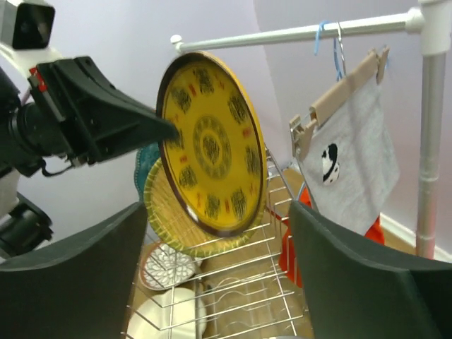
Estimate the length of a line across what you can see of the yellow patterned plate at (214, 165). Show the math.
Physical size: about 14.6 cm
Opposite edges: (193, 53), (230, 236)
Apparent size = sqrt((230 - 193)^2 + (236 - 53)^2) = 187 px
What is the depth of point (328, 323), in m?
0.089
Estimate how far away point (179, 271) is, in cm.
81.1
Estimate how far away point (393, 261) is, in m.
0.066
